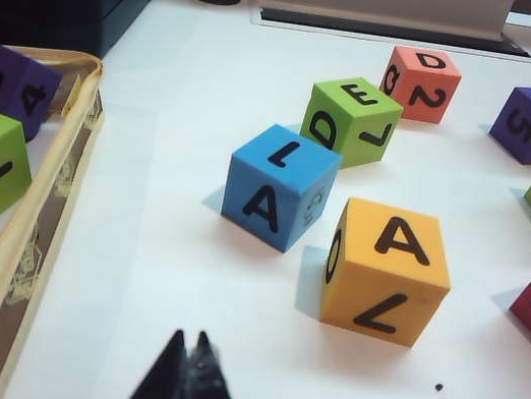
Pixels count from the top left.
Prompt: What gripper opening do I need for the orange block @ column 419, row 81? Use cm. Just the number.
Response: 6.7

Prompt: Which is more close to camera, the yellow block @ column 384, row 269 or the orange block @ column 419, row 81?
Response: yellow block

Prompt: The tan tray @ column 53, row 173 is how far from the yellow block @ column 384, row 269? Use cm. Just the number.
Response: 17.3

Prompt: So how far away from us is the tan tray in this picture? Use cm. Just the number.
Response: 24.3

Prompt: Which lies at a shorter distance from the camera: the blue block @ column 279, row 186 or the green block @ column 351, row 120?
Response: blue block

